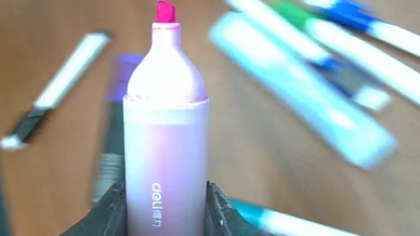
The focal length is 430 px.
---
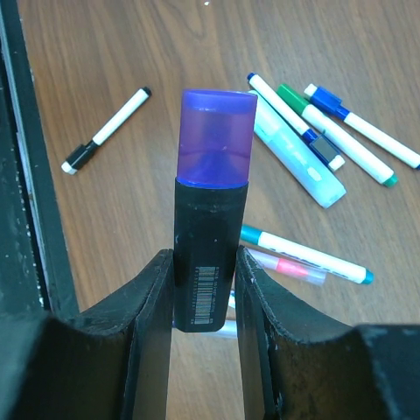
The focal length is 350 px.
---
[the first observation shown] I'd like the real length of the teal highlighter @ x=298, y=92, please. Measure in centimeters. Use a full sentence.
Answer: Measured along its longest side, the teal highlighter @ x=298, y=92 is about 12.2 cm.
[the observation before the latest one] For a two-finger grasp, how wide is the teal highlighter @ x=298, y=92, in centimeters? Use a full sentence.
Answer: In reality, the teal highlighter @ x=298, y=92 is 2.4 cm wide.
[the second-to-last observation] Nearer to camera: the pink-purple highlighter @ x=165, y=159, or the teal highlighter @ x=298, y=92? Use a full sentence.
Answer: Of the teal highlighter @ x=298, y=92 and the pink-purple highlighter @ x=165, y=159, the one nearer the lens is the pink-purple highlighter.
